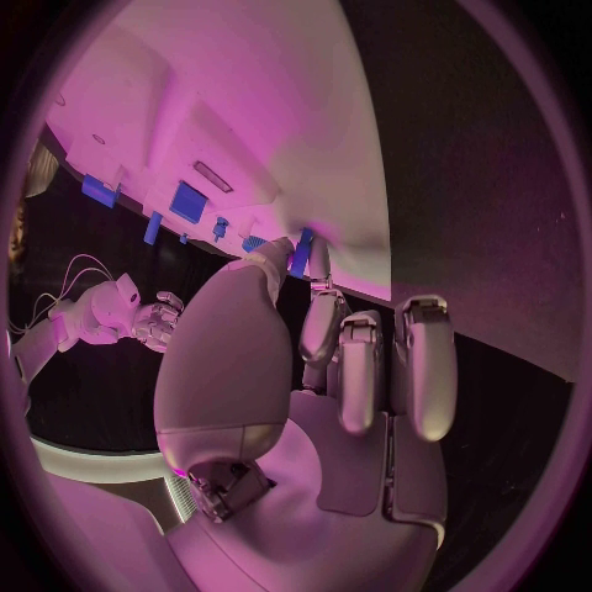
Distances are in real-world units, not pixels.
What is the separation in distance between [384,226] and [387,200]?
1.8cm

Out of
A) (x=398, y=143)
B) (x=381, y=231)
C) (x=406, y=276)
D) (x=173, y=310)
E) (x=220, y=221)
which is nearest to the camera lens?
(x=398, y=143)

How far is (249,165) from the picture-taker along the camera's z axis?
0.065 metres

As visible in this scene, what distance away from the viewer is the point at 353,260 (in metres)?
0.133

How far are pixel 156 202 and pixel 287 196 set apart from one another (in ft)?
0.635

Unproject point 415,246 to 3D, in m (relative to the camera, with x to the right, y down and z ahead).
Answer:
(0.069, -0.024, 0.081)

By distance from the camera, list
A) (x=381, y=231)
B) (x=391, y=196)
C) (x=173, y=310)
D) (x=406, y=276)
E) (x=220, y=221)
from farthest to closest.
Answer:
1. (x=173, y=310)
2. (x=220, y=221)
3. (x=406, y=276)
4. (x=381, y=231)
5. (x=391, y=196)

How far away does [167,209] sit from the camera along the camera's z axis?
162mm

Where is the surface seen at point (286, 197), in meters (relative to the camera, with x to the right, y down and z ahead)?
(-0.006, -0.045, 0.089)

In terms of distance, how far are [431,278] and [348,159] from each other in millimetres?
99

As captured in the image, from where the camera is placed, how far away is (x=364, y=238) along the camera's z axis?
0.318 feet

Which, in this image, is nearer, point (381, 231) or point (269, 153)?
point (269, 153)

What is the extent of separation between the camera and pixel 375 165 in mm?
50

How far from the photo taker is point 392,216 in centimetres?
7.0

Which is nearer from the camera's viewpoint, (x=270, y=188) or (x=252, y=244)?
(x=270, y=188)

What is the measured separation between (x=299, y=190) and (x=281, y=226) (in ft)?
0.158

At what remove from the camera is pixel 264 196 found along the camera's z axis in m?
0.078

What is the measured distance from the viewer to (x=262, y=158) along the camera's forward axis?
0.065m

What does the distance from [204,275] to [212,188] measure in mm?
1132

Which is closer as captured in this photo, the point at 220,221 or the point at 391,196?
the point at 391,196

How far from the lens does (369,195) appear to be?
0.065 m

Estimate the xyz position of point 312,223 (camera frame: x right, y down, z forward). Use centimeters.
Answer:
(1.0, -3.8, 10.5)

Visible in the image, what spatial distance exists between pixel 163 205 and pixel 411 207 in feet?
0.816
